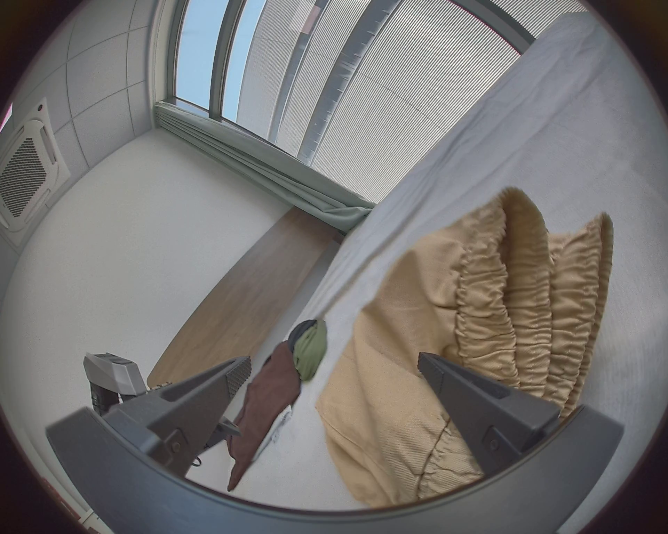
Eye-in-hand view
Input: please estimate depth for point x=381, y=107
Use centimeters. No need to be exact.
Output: 72 cm.
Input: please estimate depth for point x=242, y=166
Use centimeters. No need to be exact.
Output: 117 cm.
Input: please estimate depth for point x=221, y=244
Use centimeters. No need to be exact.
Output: 103 cm.
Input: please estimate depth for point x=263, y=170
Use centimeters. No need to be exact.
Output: 113 cm.
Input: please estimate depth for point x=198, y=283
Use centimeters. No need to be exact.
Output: 87 cm.
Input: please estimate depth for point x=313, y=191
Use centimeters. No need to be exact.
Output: 114 cm.
